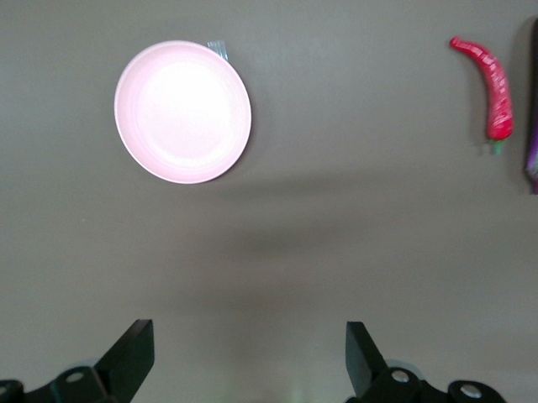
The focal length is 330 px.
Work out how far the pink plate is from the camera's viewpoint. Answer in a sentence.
In this image, the depth of the pink plate is roughly 0.478 metres.

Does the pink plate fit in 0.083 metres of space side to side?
Nope.

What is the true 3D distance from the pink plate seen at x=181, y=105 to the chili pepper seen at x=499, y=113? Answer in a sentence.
Measured point to point, the pink plate seen at x=181, y=105 and the chili pepper seen at x=499, y=113 are 0.451 metres apart.

